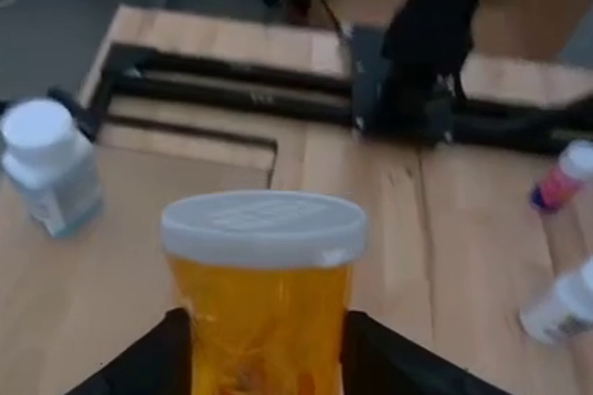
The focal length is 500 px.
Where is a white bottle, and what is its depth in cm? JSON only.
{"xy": [49, 165], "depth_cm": 28.8}
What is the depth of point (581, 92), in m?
0.683
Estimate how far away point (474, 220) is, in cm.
55.7
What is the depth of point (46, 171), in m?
0.289
